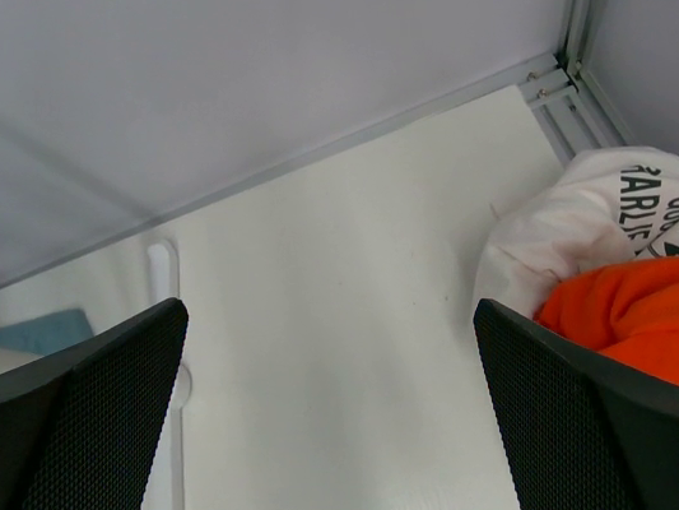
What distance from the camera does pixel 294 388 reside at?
1.832ft

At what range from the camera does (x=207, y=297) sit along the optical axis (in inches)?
24.73

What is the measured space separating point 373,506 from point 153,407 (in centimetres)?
43.4

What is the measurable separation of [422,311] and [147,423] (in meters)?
0.45

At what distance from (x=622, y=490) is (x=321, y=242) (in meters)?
0.54

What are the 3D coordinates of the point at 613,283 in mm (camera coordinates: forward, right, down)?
(366, 201, 21)

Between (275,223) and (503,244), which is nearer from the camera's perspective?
(503,244)

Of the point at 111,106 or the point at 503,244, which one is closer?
the point at 503,244

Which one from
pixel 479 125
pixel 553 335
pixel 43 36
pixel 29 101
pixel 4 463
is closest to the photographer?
pixel 4 463

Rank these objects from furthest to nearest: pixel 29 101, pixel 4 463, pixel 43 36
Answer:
pixel 29 101
pixel 43 36
pixel 4 463

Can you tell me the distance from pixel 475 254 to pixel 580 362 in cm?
47.5

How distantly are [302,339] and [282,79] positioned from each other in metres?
0.29

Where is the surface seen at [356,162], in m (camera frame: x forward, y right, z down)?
(0.639, 0.021, -0.119)

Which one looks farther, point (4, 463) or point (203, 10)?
point (203, 10)

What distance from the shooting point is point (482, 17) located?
547 millimetres

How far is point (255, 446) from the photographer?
54.7cm

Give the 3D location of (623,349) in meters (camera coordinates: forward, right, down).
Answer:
(0.328, 0.188, 0.063)

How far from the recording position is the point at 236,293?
2.029 feet

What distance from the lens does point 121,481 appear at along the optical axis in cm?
10.7

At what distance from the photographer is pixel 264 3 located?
0.45 metres

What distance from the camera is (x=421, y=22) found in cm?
52.7

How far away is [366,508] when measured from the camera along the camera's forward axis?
0.50 m

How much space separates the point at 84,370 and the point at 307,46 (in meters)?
0.48
